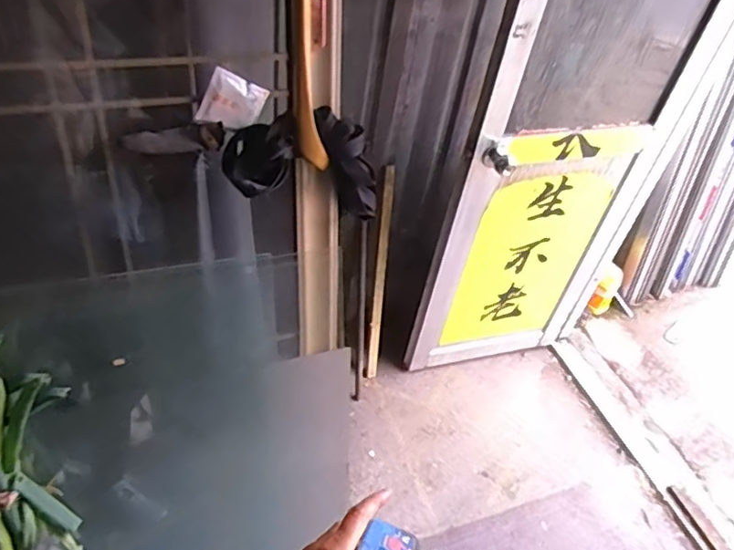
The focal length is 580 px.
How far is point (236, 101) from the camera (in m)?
0.936
